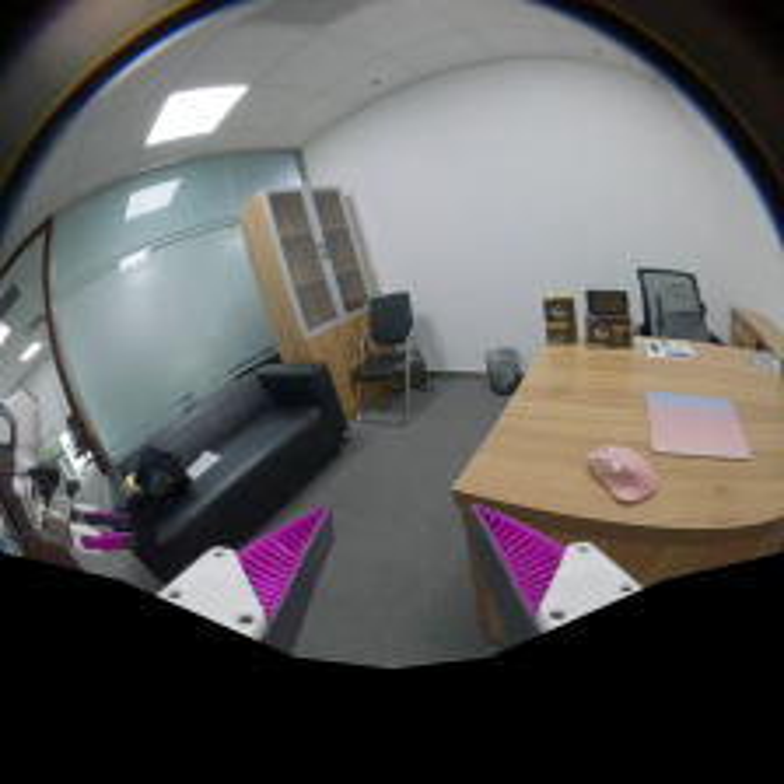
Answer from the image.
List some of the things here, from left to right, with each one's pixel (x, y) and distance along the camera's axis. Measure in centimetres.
1. black bag: [159, 477], 109.0 cm
2. white paper: [204, 460], 149.7 cm
3. black leather sofa: [271, 432], 162.7 cm
4. wooden cabinet: [302, 246], 194.5 cm
5. black chair: [390, 348], 257.6 cm
6. black bag: [421, 376], 250.3 cm
7. gray trash can: [502, 362], 197.0 cm
8. brown box: [558, 309], 77.0 cm
9. brown box: [600, 330], 70.4 cm
10. brown box: [600, 302], 68.4 cm
11. pink computer mouse: [628, 474], 30.3 cm

